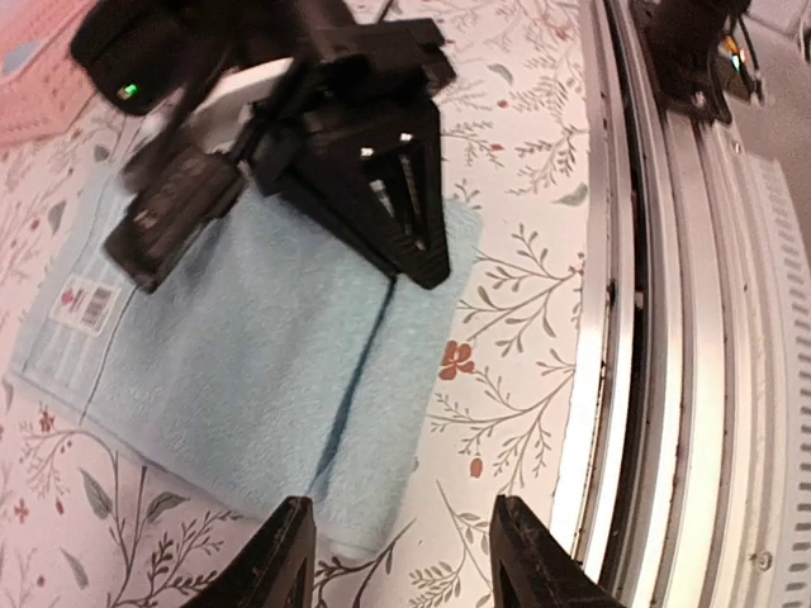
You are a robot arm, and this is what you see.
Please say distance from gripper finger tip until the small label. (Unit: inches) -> 8.3 inches
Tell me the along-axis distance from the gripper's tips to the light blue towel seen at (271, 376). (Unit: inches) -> 3.3 inches
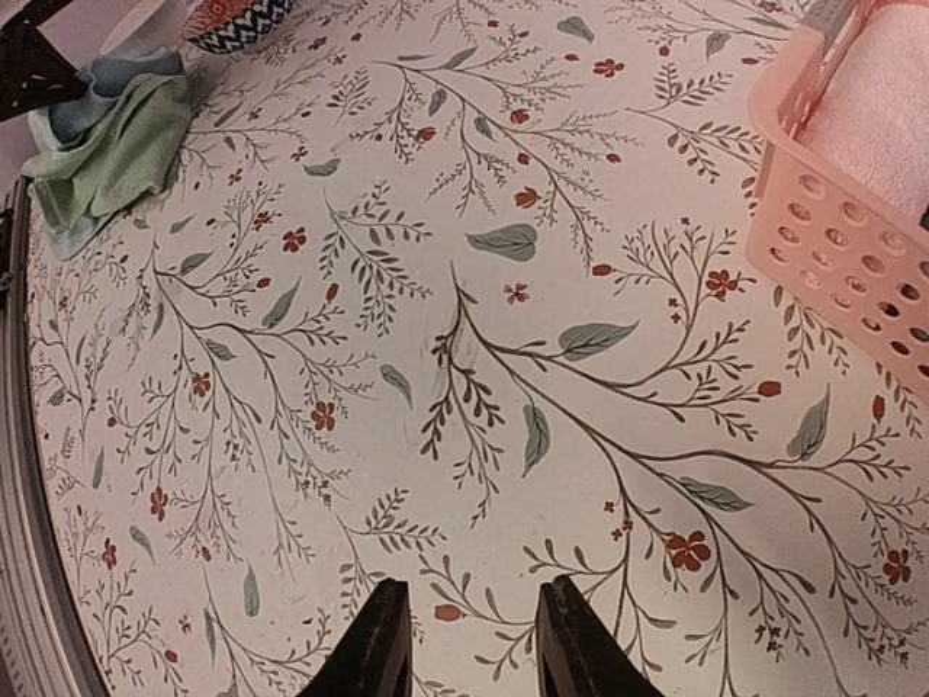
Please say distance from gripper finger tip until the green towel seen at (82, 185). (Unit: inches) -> 17.6 inches
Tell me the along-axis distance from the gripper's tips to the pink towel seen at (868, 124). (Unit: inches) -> 3.1 inches
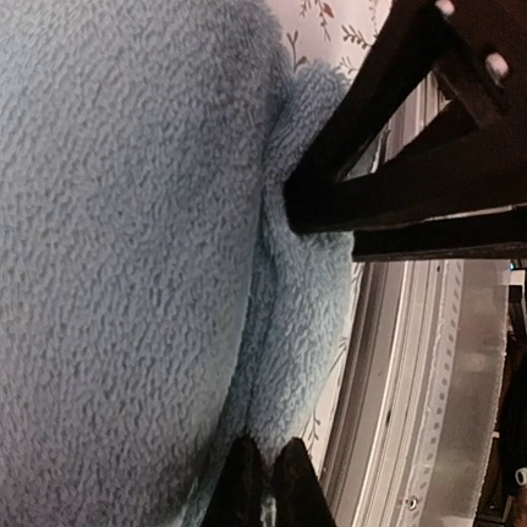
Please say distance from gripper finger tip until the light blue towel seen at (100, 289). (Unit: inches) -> 2.3 inches
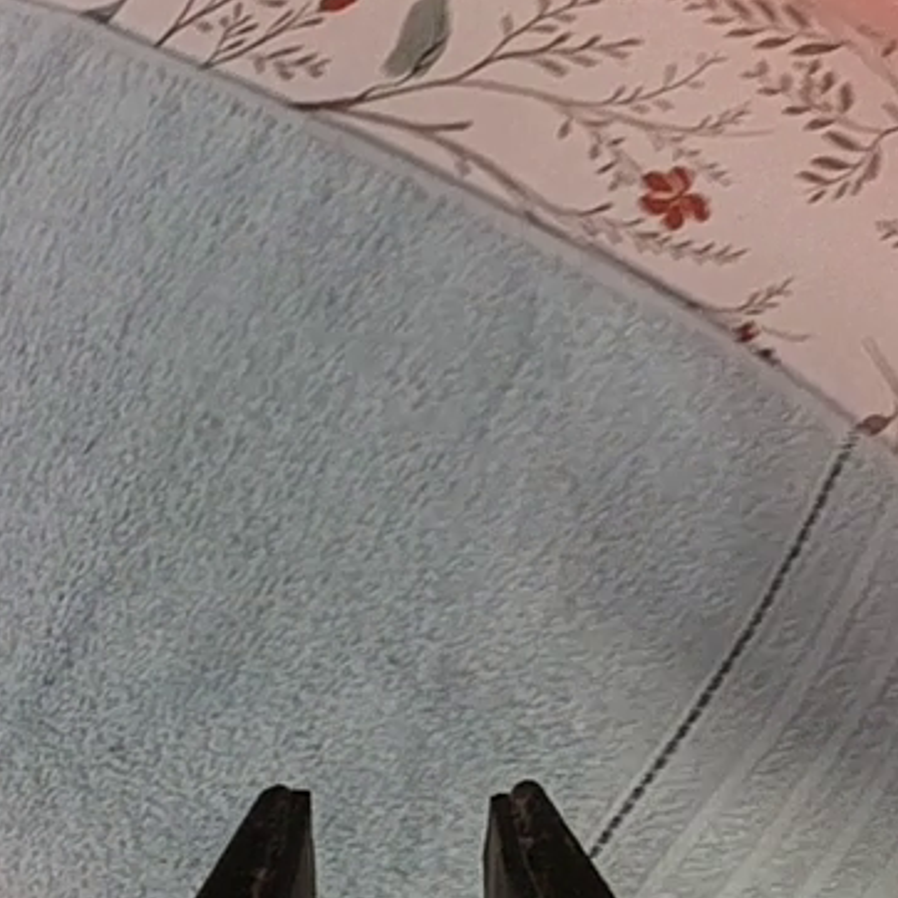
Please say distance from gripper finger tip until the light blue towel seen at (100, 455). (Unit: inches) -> 4.6 inches
